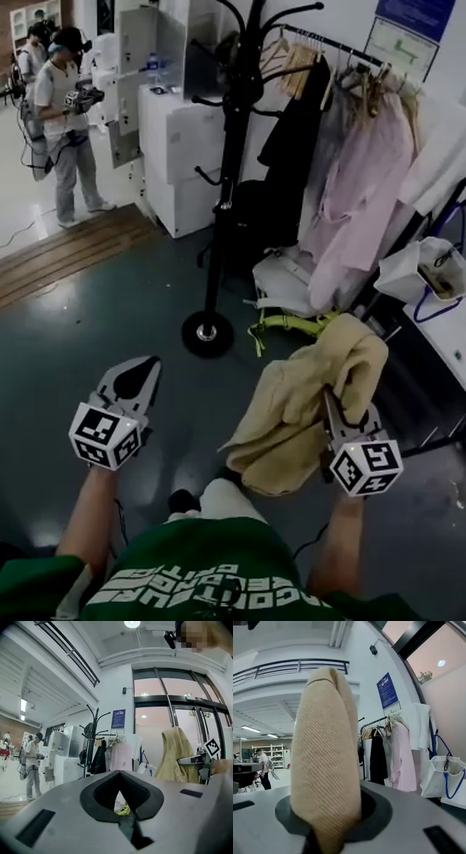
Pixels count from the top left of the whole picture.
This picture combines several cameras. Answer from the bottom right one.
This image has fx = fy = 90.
Query: How much farther from the camera is the spot at (292, 662) than the spot at (314, 754)?
Result: Around 146.1 cm.
Query: So how far away from us is the spot at (411, 726) in this picture?
Result: Around 67.2 cm.
Query: Okay, how far behind the fabric seen at (324, 776) does the spot at (272, 747) sit?
Result: Around 414.2 cm.
Query: How distant is the fabric seen at (324, 776) from the spot at (314, 754)?
Result: Around 1.9 cm.
Query: Need to know if the spot at (395, 709) is further from the camera than the spot at (288, 742).
Result: Nope.
Query: Estimate how far from the lens the spot at (392, 674) is.
Result: Around 92.8 cm.
